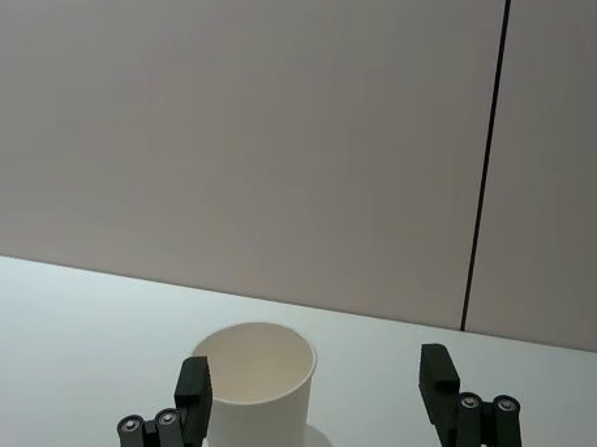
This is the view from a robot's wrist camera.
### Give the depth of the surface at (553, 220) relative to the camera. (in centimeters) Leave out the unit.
49.2

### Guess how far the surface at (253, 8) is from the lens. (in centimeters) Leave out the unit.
49.5

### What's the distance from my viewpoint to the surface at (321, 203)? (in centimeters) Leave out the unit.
56.3

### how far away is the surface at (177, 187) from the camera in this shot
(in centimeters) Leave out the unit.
61.1

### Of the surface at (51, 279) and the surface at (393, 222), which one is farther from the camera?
surface at (51, 279)

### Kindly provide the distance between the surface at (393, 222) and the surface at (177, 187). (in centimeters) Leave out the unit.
25.5

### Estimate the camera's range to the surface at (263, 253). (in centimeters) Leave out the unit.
61.4

